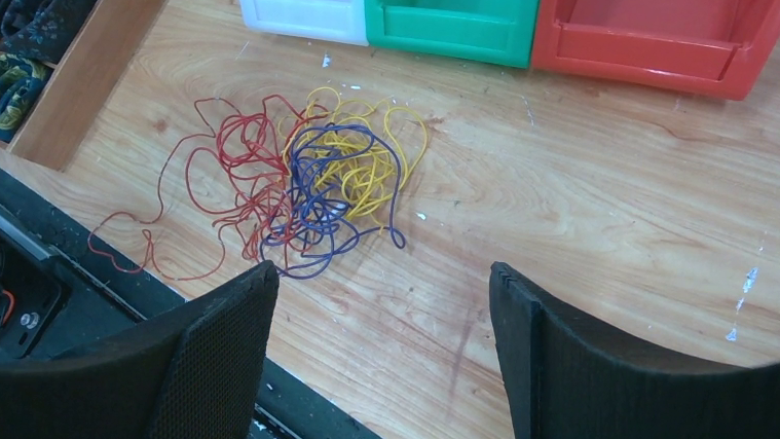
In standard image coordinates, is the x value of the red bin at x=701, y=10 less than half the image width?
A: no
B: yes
A
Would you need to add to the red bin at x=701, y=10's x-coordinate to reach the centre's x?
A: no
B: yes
A
